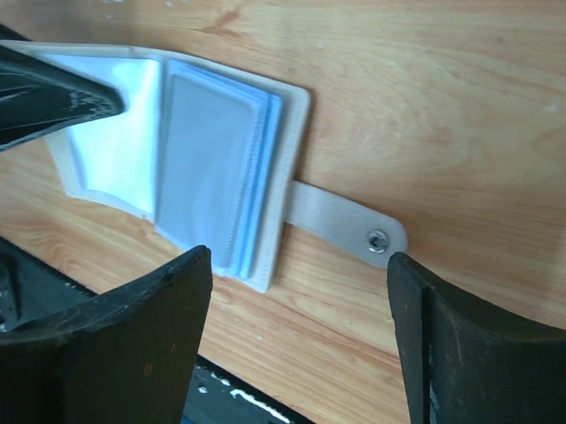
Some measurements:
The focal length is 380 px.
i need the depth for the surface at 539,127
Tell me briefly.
It's 0.117m away.

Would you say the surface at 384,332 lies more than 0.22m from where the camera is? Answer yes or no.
no

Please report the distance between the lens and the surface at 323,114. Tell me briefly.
Roughly 0.159m from the viewpoint.

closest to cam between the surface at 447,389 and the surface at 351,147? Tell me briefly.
The surface at 447,389, I think.

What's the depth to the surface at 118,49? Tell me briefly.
0.193m.

